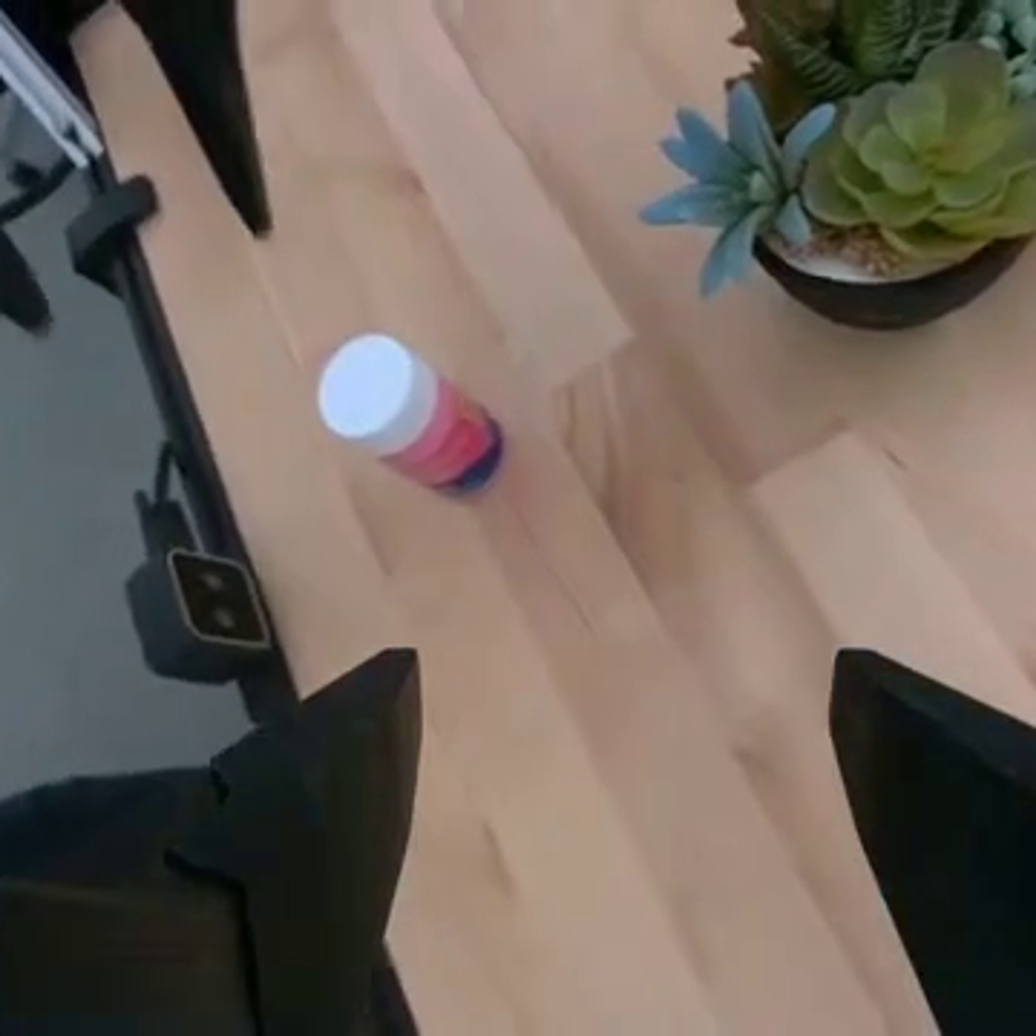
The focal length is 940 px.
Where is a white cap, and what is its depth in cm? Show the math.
Pixel: (378, 384)
Opposite edges: (326, 366), (429, 418)
Apparent size = sqrt((429 - 326)^2 + (418 - 366)^2) = 115 px
True size: about 4.2 cm
Distance from the camera = focal length * true size / apparent size = 940 * 4.2 / 115 = 34.3 cm
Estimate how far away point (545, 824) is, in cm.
33.8
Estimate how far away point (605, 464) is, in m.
0.363
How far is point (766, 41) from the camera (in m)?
0.268
